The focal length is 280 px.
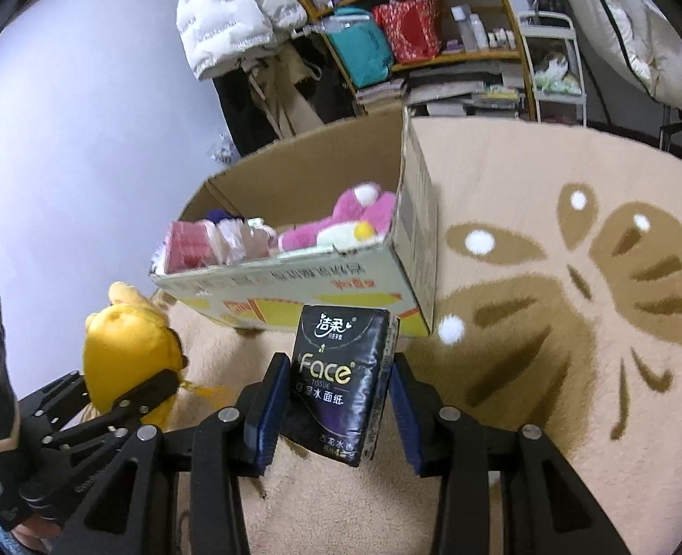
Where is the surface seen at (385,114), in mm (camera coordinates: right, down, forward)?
(35, -129, 197)

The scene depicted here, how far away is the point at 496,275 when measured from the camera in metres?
0.201

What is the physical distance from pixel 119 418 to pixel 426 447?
0.499 ft

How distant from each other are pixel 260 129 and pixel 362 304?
3.603 ft

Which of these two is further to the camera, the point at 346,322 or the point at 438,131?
the point at 438,131

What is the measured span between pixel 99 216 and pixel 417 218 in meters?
1.238

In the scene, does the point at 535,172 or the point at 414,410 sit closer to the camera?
the point at 414,410

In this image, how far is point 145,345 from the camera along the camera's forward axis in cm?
14.5

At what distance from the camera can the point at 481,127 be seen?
1.137 feet

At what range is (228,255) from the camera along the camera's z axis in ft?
0.709

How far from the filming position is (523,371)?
0.498 ft

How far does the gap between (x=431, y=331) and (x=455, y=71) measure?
3.372 feet

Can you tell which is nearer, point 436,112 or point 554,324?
point 554,324

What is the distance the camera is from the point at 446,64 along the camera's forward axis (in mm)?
753

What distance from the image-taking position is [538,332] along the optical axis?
0.160 meters

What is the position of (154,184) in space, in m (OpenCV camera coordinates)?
(-0.797, -0.407, 0.977)

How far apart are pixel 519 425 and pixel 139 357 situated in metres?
0.242

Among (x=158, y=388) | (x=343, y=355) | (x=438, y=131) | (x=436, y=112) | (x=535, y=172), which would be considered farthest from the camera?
(x=436, y=112)

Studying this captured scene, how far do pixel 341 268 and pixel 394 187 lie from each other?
15.0cm

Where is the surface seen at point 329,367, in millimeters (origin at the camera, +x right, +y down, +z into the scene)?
(-5, 35, 106)

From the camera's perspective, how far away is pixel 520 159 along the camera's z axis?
26.8cm

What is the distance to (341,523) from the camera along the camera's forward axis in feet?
0.453

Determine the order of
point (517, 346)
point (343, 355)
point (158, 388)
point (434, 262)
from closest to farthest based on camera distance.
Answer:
point (343, 355) < point (158, 388) < point (517, 346) < point (434, 262)
